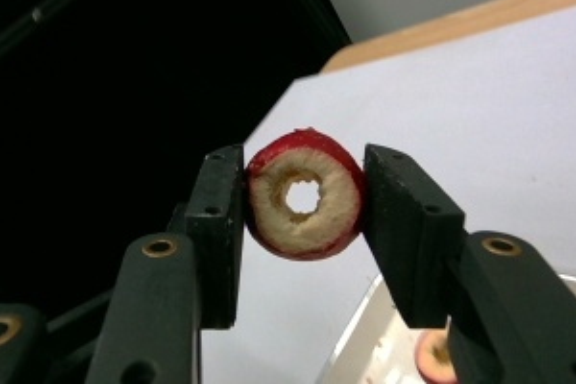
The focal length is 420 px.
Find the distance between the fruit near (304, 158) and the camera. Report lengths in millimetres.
About 85 mm.
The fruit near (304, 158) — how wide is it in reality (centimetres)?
About 2.4 cm.
